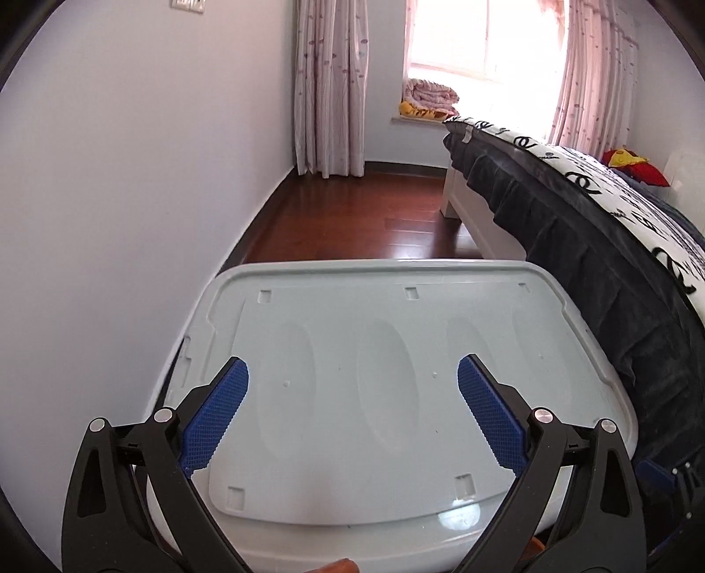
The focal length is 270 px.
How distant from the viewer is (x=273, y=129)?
1251mm

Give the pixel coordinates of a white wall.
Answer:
(110, 221)

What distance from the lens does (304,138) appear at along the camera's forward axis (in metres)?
1.619

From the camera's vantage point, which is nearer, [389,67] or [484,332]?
[484,332]

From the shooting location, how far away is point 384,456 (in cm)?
23.3

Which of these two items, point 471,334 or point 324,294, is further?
point 324,294

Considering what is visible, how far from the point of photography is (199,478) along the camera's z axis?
0.630 feet

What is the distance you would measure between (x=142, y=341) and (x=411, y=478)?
629 millimetres

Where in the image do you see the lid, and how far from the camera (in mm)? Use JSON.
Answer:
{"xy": [375, 375], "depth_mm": 309}

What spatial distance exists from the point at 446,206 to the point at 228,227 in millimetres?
1082

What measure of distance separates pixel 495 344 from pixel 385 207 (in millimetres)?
1245

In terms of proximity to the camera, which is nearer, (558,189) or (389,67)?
(558,189)

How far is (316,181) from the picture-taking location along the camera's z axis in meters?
1.787

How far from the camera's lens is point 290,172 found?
1.650 m

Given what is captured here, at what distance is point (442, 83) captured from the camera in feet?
5.124

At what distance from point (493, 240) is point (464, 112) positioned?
152.6 cm

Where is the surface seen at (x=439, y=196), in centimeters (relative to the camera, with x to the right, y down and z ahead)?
(55.6, -59.2, 164.4)

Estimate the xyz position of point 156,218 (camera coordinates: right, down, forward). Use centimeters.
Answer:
(-48.6, -16.8, 52.3)

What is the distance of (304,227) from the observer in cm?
129.9
